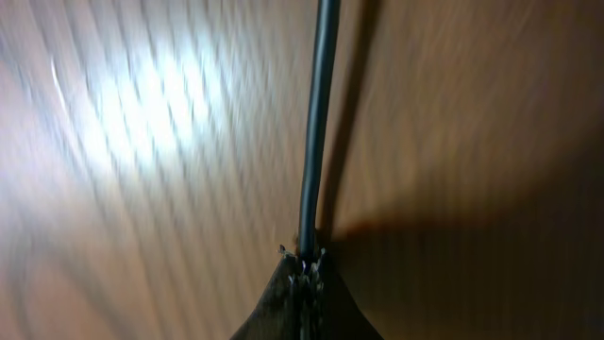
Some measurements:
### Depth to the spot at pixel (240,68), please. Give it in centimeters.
About 7.9 cm.

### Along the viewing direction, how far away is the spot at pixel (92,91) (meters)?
0.089 m or so.

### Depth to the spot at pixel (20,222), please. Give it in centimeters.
The spot at pixel (20,222) sits about 11.2 cm away.

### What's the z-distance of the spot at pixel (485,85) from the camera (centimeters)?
Around 7.1 cm.

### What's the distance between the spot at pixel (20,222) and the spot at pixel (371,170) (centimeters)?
Roughly 12.8 cm.

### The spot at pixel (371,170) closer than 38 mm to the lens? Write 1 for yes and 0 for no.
0

